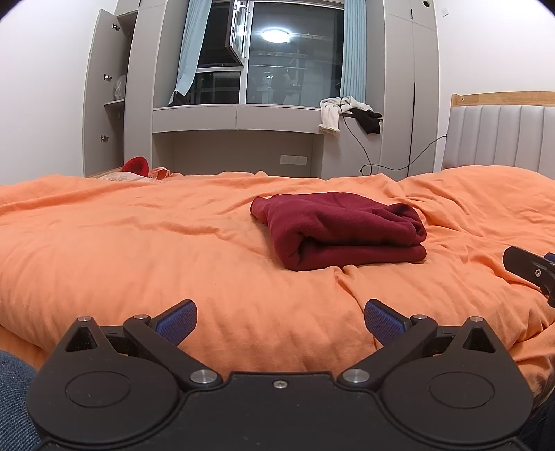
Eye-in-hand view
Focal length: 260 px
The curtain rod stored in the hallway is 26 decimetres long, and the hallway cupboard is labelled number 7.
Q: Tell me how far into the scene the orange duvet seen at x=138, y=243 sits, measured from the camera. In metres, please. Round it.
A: 0.3
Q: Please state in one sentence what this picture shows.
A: The picture shows a dark red folded cloth item lying on an orange-covered bed, viewed from behind a black gripper with blue pads.
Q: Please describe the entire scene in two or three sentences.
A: A bed with a rumpled orange cover fills much of the view, with a dark red folded cloth item resting on it and a grey padded headboard to the right. Behind the bed are tall grey cabinets around a window with light blue curtains, and pale and black cloths hang over the ledge. Two black gripper fingers with blue pads appear in the foreground.
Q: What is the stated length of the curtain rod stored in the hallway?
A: 26 decimetres.
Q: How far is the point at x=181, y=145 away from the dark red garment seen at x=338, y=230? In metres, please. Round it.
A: 2.5
